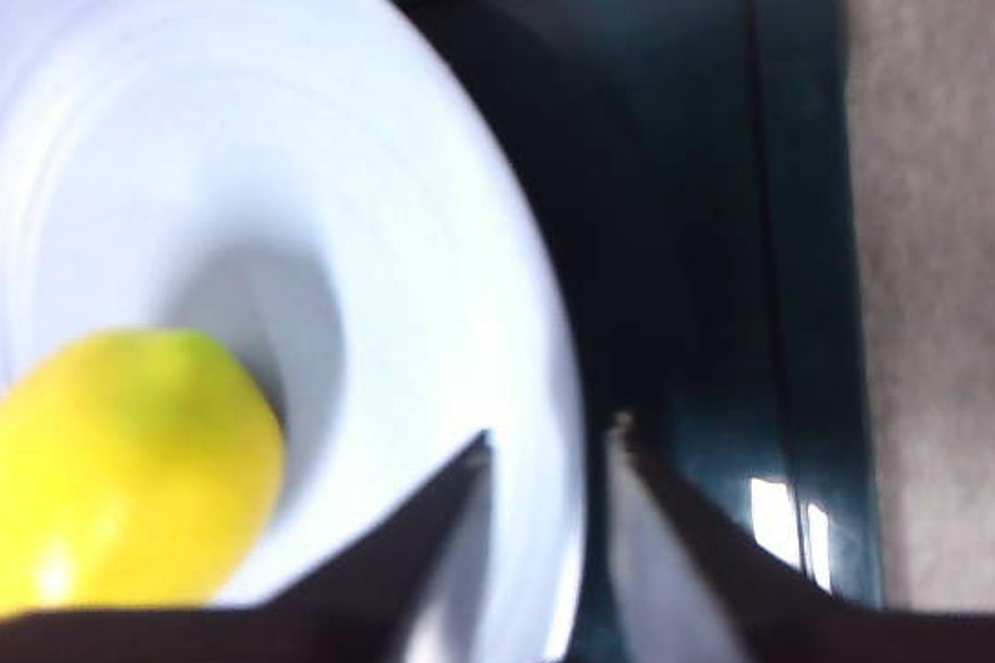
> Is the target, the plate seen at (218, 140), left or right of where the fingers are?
left
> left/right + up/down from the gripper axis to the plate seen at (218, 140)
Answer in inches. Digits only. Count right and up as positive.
(-2.8, 1.5)
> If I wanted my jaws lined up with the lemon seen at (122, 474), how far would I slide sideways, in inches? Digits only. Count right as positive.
-2.9
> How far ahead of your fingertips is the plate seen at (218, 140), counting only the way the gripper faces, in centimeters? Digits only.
6.9
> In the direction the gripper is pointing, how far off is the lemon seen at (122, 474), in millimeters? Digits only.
14
